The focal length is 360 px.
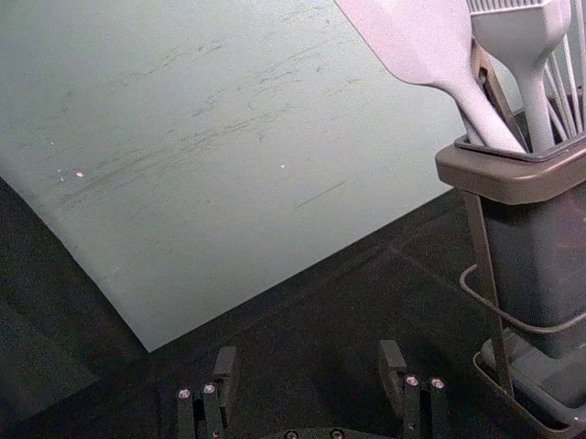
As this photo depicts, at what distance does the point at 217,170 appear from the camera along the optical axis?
2.132ft

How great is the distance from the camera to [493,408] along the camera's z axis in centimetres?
22.4

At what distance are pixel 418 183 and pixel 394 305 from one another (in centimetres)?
53.4

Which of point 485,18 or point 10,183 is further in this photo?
point 10,183

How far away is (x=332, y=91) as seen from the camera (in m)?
0.680

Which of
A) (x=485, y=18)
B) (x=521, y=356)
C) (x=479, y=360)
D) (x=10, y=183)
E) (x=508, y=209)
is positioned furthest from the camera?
(x=10, y=183)

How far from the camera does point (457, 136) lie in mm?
806

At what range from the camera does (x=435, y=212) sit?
42.9cm

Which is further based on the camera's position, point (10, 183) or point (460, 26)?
point (10, 183)

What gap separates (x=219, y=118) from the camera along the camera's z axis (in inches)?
24.65

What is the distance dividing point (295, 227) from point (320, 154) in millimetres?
154

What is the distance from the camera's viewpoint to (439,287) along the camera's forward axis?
32.9cm

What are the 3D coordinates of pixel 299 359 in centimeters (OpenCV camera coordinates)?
(0.5, 12.8, 31.5)

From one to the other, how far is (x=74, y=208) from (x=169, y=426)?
43.1 cm

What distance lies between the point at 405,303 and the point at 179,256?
0.467m

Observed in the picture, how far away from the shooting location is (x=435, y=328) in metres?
0.293

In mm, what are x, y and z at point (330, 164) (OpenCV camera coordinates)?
(73, -100, 722)

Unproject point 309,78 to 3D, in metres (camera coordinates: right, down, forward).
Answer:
(0.026, -0.249, 0.658)

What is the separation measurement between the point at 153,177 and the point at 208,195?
98mm

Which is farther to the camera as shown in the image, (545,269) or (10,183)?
(10,183)

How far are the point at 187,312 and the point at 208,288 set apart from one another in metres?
0.063

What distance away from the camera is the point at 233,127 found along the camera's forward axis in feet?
2.094

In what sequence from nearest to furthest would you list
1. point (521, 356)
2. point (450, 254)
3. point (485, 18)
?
point (485, 18) → point (521, 356) → point (450, 254)
